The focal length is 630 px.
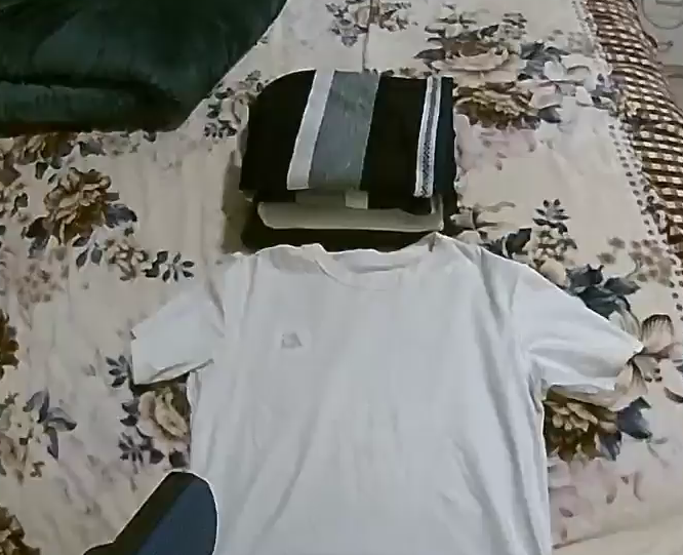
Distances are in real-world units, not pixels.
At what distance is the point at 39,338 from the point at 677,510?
0.91m

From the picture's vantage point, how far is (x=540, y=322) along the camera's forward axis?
2.619ft

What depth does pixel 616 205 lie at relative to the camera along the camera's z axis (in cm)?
91.0

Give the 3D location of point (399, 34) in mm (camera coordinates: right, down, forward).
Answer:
(104, -505, 1244)

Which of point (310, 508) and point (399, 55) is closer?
point (310, 508)

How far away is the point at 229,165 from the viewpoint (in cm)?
104.4

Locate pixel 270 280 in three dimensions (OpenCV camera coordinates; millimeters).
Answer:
(-102, 4, 897)

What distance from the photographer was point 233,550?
2.230 feet

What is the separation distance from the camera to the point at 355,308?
2.801ft

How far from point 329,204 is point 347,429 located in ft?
0.99

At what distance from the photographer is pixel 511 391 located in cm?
74.1

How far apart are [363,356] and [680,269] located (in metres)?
0.48

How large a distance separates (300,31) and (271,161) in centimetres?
57.5

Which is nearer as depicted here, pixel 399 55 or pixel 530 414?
pixel 530 414

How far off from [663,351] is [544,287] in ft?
0.61

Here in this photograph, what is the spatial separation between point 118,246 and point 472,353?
1.865ft

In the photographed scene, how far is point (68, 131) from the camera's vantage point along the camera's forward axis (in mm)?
1132

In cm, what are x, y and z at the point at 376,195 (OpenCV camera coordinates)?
(4.5, -10.8, 82.9)

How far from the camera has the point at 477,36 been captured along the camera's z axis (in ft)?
3.99

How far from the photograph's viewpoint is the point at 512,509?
0.66 metres
